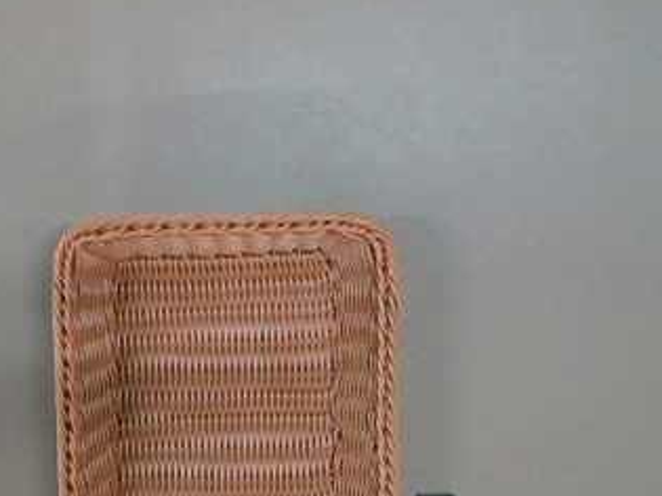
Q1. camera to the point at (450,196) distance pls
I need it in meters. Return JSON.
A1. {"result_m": 0.648}

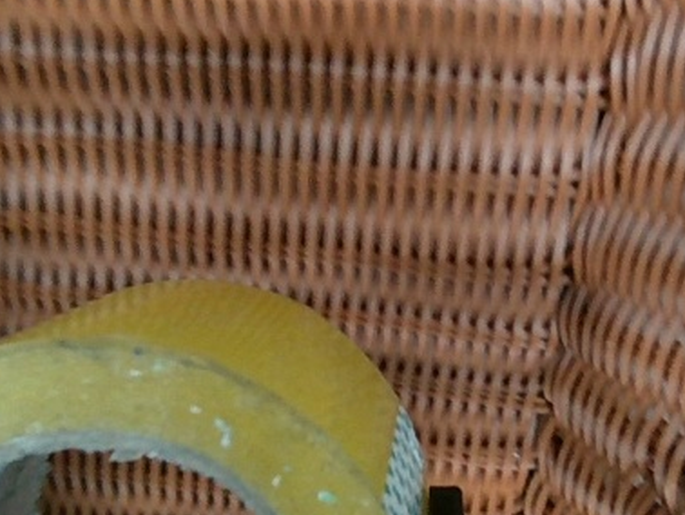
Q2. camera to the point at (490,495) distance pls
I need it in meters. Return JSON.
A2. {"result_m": 0.213}

